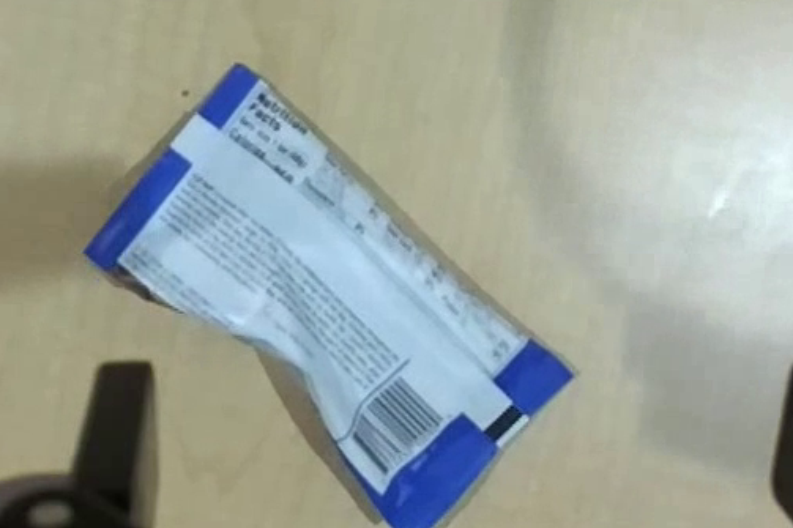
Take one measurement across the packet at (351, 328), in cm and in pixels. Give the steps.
True size: about 13.8 cm
Edges: (154, 149), (494, 458)
Size in the image = sqrt((494 - 154)^2 + (458 - 149)^2) = 459 px
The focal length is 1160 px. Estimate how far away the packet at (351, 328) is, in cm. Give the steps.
Depth = focal length * true size / size in the image = 1160 * 13.8 / 459 = 34.9 cm
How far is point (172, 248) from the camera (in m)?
0.334
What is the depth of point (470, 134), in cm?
34.6
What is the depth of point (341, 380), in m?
0.339
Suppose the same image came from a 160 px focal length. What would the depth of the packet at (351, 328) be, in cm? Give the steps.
Depth = focal length * true size / size in the image = 160 * 13.8 / 459 = 4.8 cm
